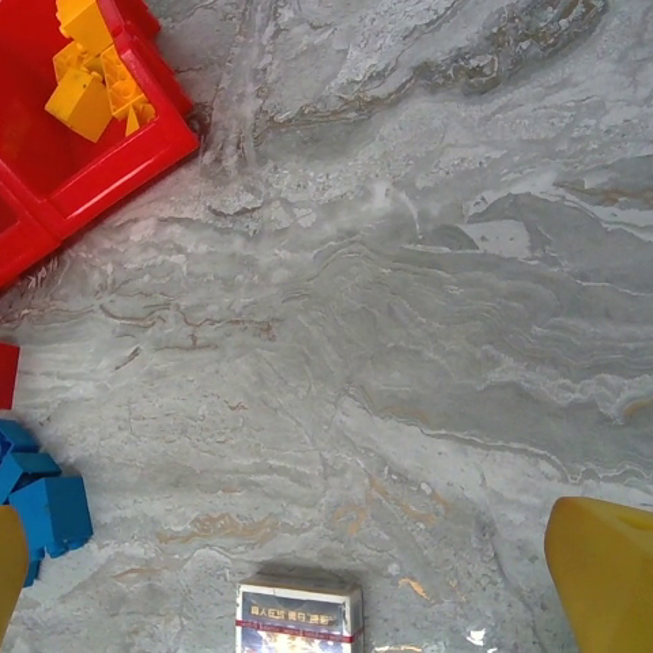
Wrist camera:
**Question:** Which way, and how far, should the hand shift sideways to be centered on the blue brick at (2, 438)? A rough figure will do. Spell it out.
**Answer:** left: nineteen centimetres

**Question:** how far in front of the tool tip is the blue brick at (2, 438), along the approach
A rough figure will do. Spell it out.
**Answer:** twenty-two centimetres

